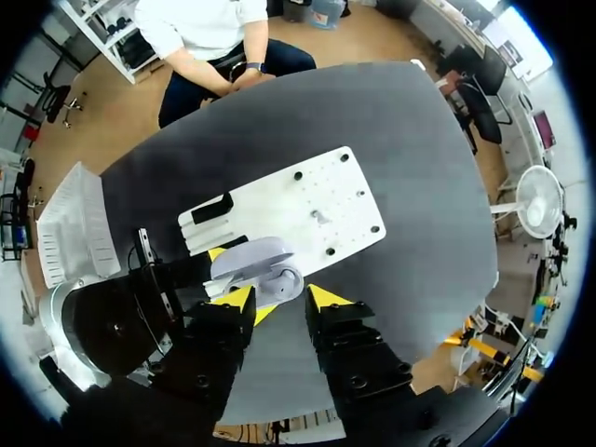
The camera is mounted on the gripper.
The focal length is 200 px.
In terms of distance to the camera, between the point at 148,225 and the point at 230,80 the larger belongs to the point at 230,80.
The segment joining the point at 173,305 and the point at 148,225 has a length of 0.22 m.
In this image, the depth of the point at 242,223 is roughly 0.28 m.
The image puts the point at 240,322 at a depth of 0.07 m.
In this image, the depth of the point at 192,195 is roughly 0.29 m.
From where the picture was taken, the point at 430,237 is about 0.30 m away.
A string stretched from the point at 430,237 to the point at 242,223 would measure 0.34 m.
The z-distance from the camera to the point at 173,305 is 0.13 m.
